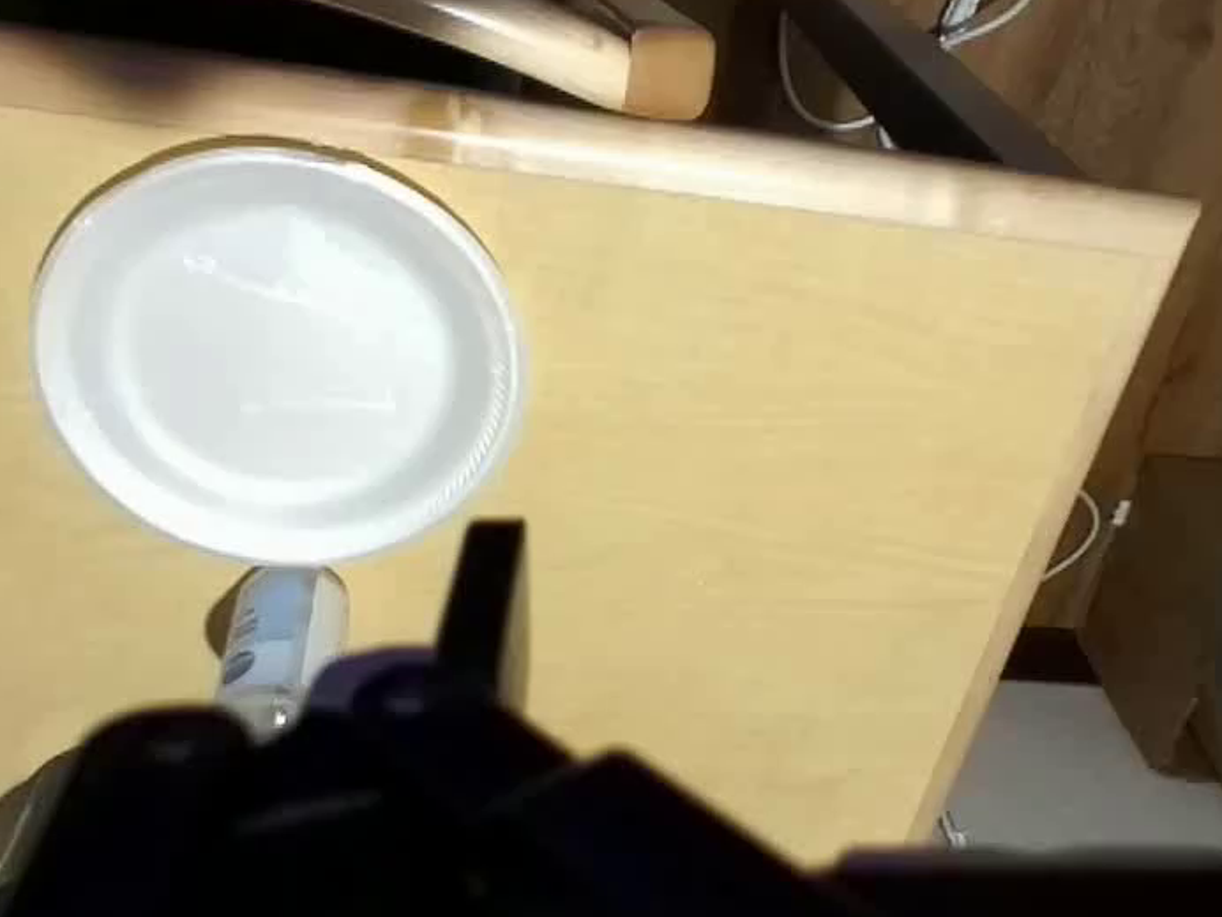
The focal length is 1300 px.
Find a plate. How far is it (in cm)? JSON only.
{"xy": [276, 348], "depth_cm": 60.7}
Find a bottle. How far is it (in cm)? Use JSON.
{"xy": [281, 633], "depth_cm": 62.6}
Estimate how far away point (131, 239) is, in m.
0.567
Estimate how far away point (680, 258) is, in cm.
61.2
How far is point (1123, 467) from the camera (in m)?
1.766
